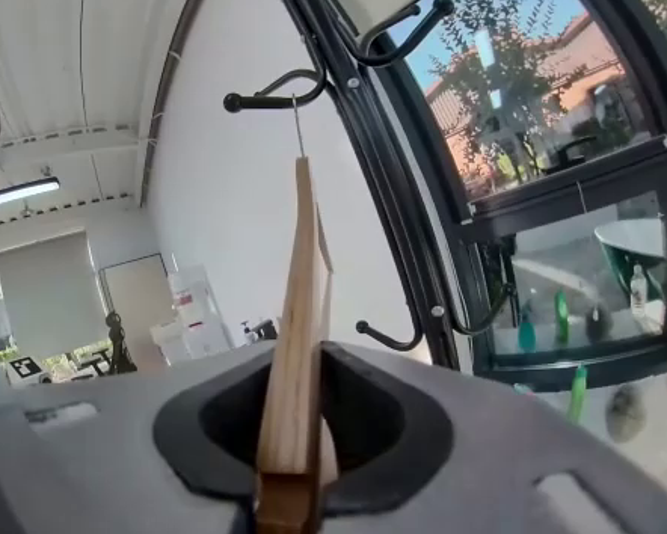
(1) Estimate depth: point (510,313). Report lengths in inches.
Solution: 26.4 in
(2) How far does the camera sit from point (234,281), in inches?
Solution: 47.5 in
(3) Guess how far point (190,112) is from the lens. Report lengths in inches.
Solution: 39.8 in
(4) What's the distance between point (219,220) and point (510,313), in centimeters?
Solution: 133.9 cm
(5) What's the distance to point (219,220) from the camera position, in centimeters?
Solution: 110.9 cm
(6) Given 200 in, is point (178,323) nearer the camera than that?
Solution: yes
